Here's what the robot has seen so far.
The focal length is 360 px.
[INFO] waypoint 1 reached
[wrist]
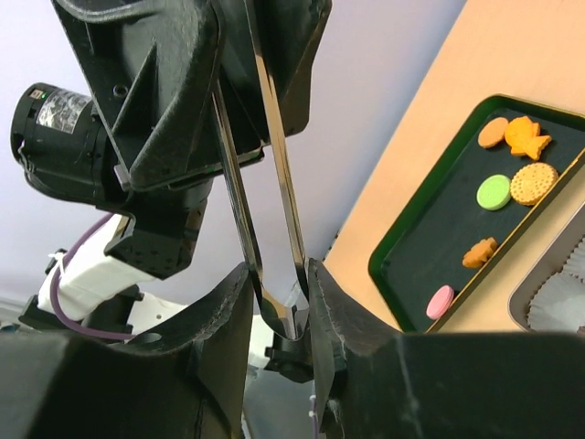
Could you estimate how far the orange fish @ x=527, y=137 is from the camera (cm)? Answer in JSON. {"value_cm": 40.9}
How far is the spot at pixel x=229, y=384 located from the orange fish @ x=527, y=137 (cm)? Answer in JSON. {"value_cm": 45.0}
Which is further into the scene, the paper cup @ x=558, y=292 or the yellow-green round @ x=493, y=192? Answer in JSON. {"value": "yellow-green round"}
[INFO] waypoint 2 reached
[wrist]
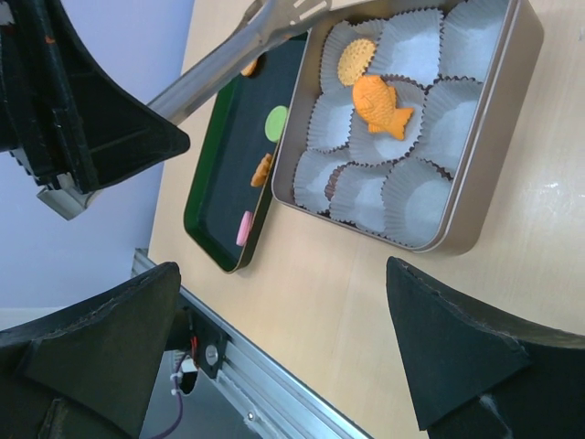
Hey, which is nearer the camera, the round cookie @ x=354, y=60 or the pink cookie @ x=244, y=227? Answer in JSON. {"value": "round cookie"}
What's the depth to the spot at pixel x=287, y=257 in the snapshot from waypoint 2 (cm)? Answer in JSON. {"value_cm": 41.8}
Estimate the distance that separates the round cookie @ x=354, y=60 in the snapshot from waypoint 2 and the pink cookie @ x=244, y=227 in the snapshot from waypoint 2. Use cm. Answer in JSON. {"value_cm": 22.7}
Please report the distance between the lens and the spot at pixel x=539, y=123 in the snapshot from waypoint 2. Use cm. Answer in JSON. {"value_cm": 24.4}
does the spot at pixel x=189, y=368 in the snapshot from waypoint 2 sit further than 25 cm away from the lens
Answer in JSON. {"value": true}
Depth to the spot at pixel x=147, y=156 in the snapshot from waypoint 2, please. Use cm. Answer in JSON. {"value_cm": 23.4}
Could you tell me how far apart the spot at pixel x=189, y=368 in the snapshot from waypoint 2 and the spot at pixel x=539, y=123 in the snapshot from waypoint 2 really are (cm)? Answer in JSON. {"value_cm": 52.7}
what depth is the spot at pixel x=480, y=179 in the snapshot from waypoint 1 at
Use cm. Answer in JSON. {"value_cm": 47.0}
